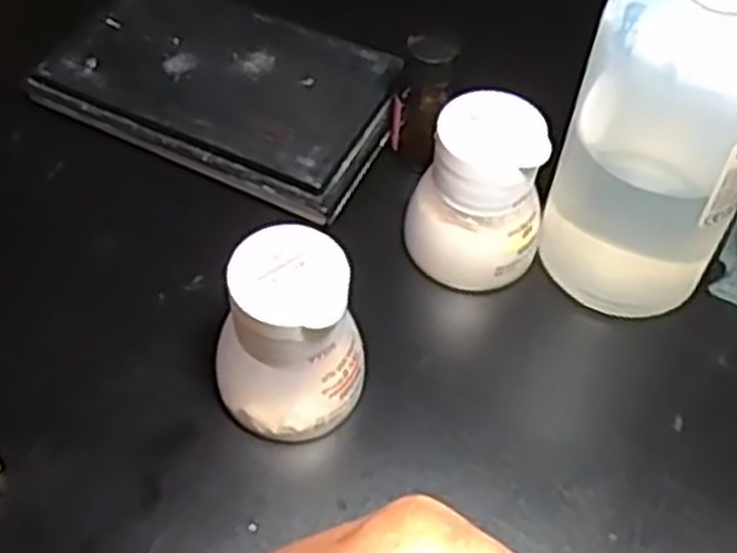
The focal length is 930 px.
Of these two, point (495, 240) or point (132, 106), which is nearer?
point (495, 240)

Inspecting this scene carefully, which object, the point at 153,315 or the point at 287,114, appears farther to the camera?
the point at 287,114

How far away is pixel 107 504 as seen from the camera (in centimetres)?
30.7

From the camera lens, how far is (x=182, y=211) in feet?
1.202

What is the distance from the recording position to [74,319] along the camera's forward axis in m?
0.344

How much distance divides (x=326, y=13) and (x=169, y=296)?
1.288 ft

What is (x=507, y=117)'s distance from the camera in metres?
0.327

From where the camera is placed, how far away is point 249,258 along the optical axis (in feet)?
0.937

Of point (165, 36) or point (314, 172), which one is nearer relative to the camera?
point (314, 172)

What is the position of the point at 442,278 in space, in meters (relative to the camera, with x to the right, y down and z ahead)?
(0.026, 0.000, 0.354)

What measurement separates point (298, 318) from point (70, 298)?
0.384 ft

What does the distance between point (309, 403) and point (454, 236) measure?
0.267ft

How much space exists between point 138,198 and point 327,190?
0.077 meters

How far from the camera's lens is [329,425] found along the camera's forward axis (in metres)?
0.320

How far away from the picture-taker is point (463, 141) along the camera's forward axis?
322 mm

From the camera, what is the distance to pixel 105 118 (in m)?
0.389

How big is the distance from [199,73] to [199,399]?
146mm

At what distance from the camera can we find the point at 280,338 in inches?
11.00

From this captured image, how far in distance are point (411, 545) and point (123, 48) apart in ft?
0.972

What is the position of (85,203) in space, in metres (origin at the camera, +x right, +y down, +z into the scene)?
(-0.118, -0.030, 0.376)

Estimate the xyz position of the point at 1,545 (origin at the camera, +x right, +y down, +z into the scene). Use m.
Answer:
(-0.117, 0.085, 0.296)
